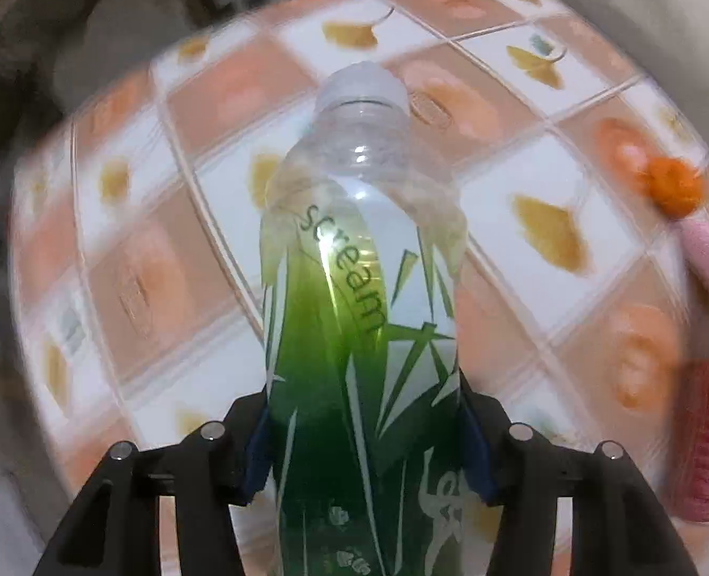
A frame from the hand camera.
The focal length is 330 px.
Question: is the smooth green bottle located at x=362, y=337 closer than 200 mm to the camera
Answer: yes

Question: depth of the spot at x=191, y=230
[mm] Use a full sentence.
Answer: The spot at x=191, y=230 has a depth from the camera of 179 mm.

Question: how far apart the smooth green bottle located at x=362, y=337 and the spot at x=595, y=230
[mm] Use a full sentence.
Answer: The vector from the smooth green bottle located at x=362, y=337 to the spot at x=595, y=230 has a length of 161 mm.

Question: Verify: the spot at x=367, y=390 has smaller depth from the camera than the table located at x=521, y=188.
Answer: yes

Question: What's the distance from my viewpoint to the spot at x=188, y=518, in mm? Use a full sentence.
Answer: The distance from the camera to the spot at x=188, y=518 comes out to 50 mm.

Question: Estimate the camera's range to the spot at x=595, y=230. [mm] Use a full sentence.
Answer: Relative to the camera, the spot at x=595, y=230 sits at a depth of 151 mm.

